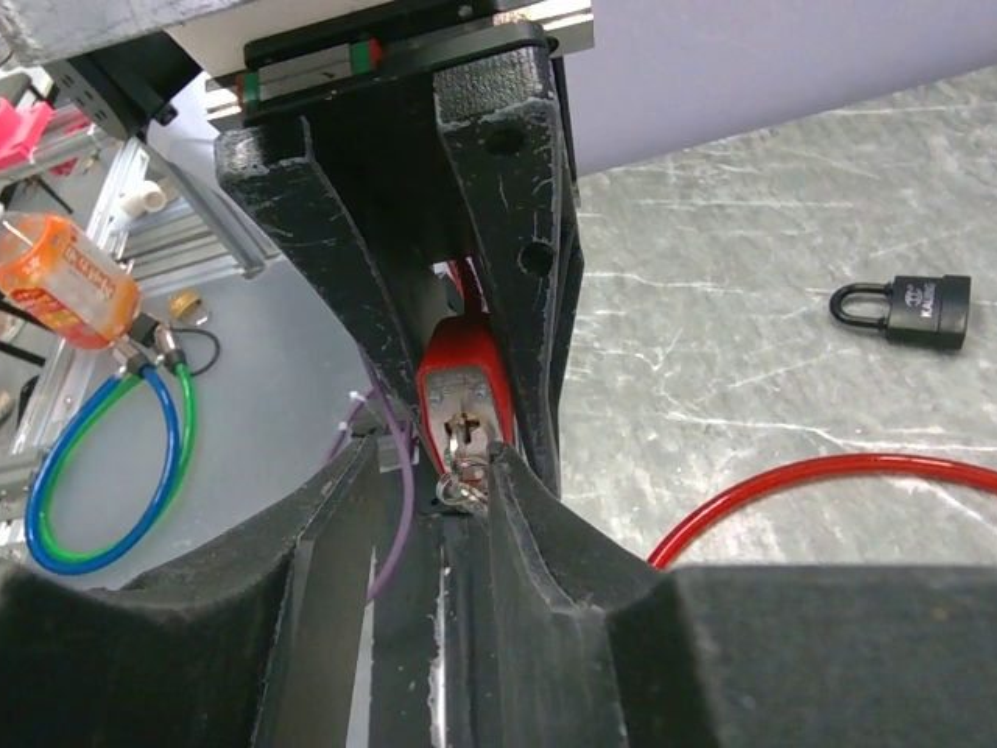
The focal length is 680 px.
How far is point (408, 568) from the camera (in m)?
0.524
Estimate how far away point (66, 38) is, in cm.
8.7
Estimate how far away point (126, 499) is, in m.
0.659
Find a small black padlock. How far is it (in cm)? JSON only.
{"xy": [923, 320], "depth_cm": 48.3}
